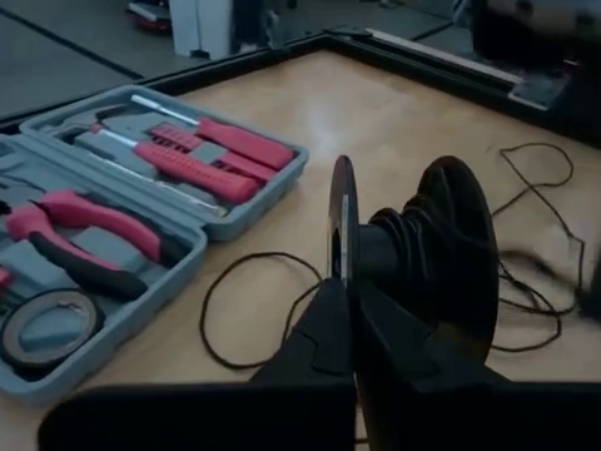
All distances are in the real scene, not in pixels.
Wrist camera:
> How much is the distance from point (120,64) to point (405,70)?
Point (120,64) and point (405,70) sit about 95.6 inches from each other.
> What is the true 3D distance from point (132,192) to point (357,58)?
The distance separating point (132,192) and point (357,58) is roughly 17.9 inches.
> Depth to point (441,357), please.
Along the camera's viewing axis, point (441,357) is 2.5 inches out.
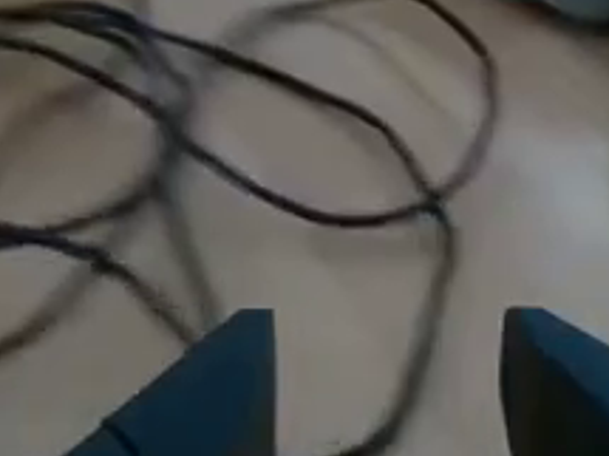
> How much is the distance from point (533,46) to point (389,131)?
Point (533,46) and point (389,131) sit about 2.0 inches from each other.
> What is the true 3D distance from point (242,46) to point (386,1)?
The distance separating point (242,46) and point (386,1) is roughly 1.6 inches.
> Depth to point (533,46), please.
Along the camera's viewing axis, point (533,46) is 8.4 inches out.
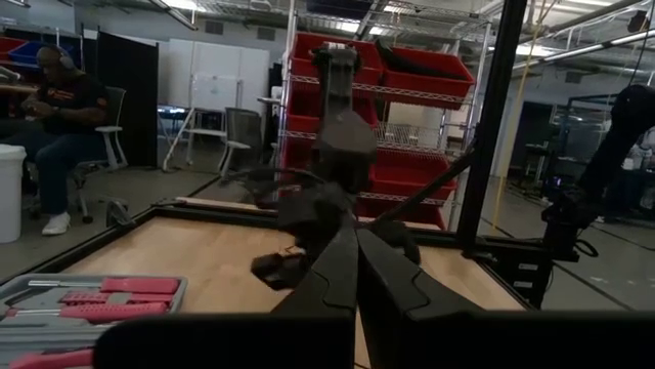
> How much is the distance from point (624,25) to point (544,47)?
Point (624,25) and point (544,47) sit about 34.2 inches from each other.
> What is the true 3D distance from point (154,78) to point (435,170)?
The distance separating point (154,78) and point (435,170) is roughly 135.9 inches.
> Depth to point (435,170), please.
Along the camera's viewing axis, point (435,170) is 85.4 inches out.
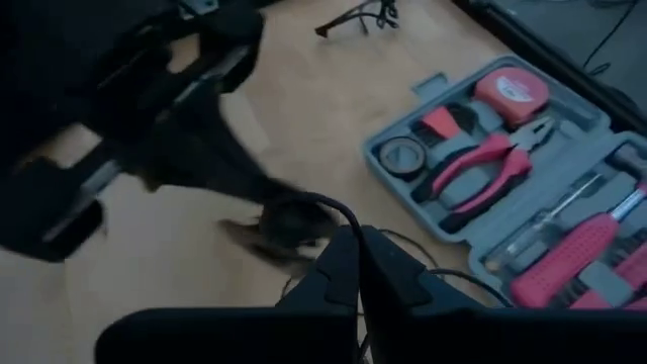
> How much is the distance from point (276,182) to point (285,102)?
Point (276,182) and point (285,102) sit about 7.6 inches from each other.
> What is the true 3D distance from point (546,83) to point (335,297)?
The distance separating point (546,83) and point (335,297) is roughly 14.3 inches.
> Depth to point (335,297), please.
Along the camera's viewing axis, point (335,297) is 2.4 inches out.
